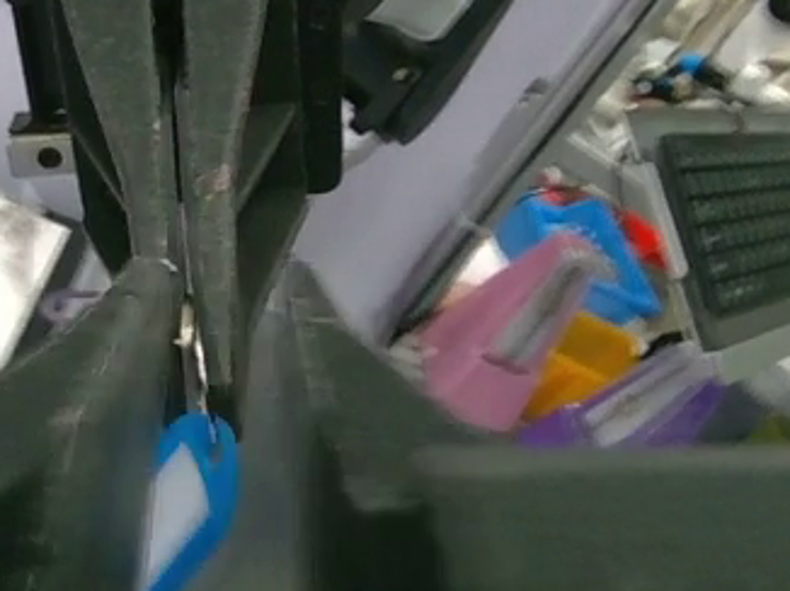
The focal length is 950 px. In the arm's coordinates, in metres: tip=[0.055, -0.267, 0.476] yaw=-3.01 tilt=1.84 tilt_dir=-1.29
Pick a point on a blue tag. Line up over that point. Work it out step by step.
Blue tag: pixel (195, 490)
Going straight down, the gripper lands at: (202, 314)
Gap right in the image ≈ 0.009 m
Gap up in the image ≈ -0.019 m
Image right, in the arm's axes = (cos(yaw), sin(yaw)) = (cos(-3.01), sin(-3.01)) = (-0.991, -0.131)
Image up, in the arm's axes = (-sin(yaw), cos(yaw)) = (0.131, -0.991)
Move = gap right × image right + gap up × image up = 0.009 × (-0.991, -0.131) + (-0.019) × (0.131, -0.991) = (-0.011, 0.018) m
New position = tip + move = (0.055, -0.267) + (-0.011, 0.018) = (0.044, -0.249) m
Length of the move = √((-0.011)² + 0.018²) = 0.021 m
Lined up before moving (within 0.02 m)? 0.021 ≥ 0.02, so no
